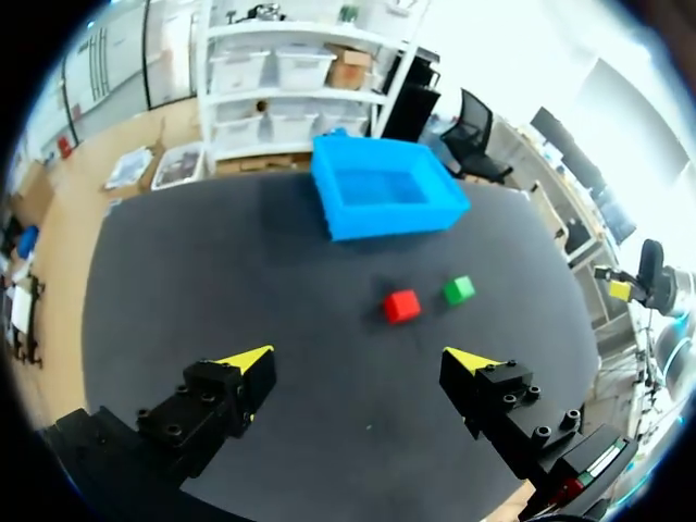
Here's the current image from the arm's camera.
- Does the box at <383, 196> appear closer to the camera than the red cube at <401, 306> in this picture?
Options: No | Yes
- No
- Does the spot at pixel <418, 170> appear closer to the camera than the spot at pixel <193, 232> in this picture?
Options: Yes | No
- No
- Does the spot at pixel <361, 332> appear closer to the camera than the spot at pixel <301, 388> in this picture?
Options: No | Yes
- No
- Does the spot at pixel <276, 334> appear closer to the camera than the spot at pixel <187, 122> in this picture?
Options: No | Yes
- Yes
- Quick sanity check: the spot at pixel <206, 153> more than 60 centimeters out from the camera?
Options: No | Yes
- Yes
